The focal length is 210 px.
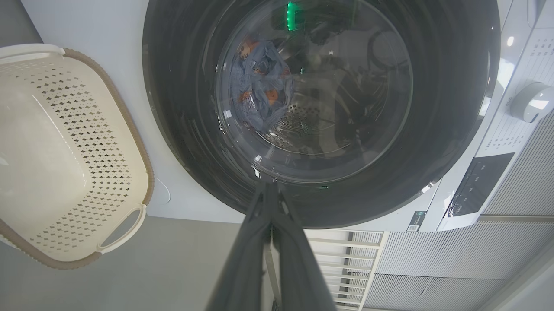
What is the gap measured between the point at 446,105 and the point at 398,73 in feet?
0.248

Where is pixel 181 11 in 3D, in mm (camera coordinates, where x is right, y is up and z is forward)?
(-112, 165, 241)

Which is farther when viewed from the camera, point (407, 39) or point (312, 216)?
point (312, 216)

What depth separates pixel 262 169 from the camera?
1.277 feet

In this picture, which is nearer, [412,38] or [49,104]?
[412,38]

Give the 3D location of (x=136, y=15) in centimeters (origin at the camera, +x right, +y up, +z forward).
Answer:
(-19.2, 18.9, 28.1)

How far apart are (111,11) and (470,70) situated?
18.88 inches

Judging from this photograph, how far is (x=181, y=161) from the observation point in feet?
1.206

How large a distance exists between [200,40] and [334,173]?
28.9cm

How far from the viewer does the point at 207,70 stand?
11.78 inches

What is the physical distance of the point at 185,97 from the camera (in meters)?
0.308

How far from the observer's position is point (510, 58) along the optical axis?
0.246 metres

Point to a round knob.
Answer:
(530, 102)

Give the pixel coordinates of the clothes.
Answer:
(259, 92)

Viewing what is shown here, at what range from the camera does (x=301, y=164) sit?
399 mm

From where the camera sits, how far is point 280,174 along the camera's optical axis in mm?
390

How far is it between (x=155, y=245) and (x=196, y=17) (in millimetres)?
586

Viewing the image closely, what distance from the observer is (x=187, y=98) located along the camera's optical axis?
309mm
